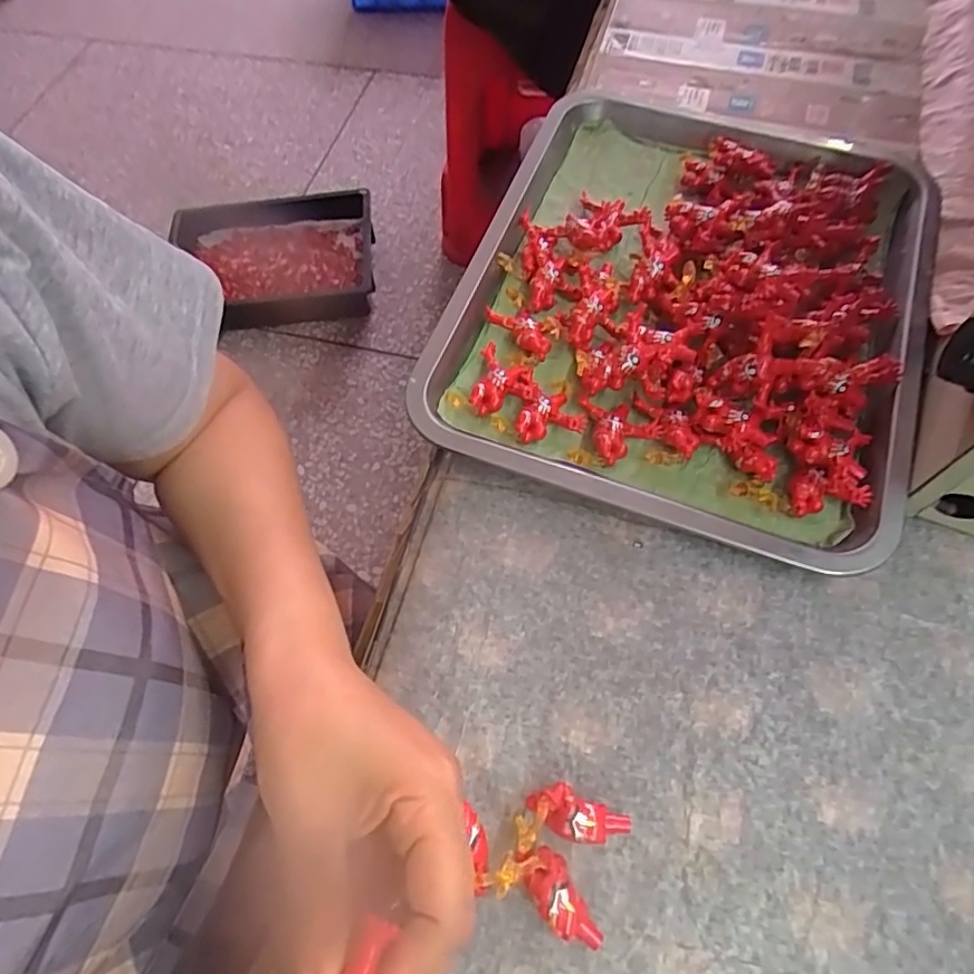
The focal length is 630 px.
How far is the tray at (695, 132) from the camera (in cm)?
38.2
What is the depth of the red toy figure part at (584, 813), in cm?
26.8
